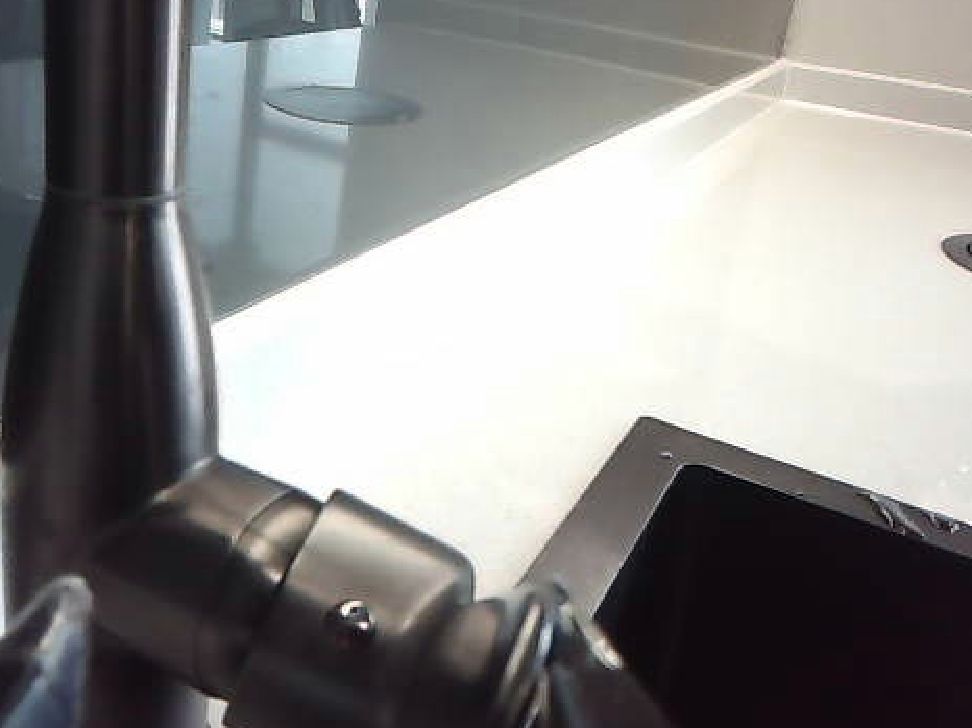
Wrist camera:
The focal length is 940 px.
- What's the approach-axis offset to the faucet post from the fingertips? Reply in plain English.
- Looks like 3 inches.
